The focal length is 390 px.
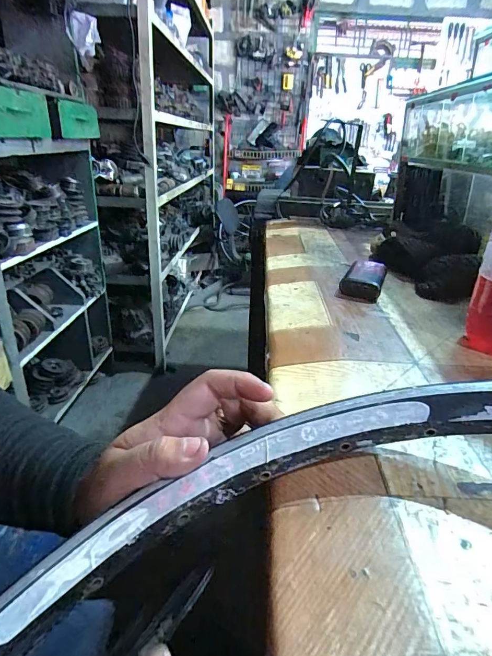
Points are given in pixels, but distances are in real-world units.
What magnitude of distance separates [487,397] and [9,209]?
49.60 inches

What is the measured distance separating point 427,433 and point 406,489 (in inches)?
1.23

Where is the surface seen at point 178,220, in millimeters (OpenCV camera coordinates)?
(-379, -641, 2189)

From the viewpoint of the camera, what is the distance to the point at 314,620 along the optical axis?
0.561 ft

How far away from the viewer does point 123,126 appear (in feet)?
6.347

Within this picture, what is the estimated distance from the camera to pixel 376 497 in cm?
21.3

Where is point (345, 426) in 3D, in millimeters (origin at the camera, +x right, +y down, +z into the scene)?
(56, 51, 222)

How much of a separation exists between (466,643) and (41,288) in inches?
59.46

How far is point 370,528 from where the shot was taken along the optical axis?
0.200 m

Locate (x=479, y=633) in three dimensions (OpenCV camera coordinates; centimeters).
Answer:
(8.8, 11.2, 16.1)

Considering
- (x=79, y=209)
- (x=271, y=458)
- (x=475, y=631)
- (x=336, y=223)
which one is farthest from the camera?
(x=79, y=209)

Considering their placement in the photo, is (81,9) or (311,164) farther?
(81,9)

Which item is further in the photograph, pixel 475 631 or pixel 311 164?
pixel 311 164

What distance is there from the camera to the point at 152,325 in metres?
1.704

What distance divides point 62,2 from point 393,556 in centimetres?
164.2

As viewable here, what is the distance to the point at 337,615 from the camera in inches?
6.75

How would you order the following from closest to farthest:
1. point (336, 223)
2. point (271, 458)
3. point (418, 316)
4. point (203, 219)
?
1. point (271, 458)
2. point (418, 316)
3. point (336, 223)
4. point (203, 219)

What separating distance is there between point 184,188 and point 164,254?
0.521 metres

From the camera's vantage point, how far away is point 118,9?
1.228 meters

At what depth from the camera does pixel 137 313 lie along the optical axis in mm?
1697

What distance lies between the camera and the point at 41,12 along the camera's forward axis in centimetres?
117.0

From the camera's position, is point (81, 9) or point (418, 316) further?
point (81, 9)

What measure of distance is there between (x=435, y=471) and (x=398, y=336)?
0.167m
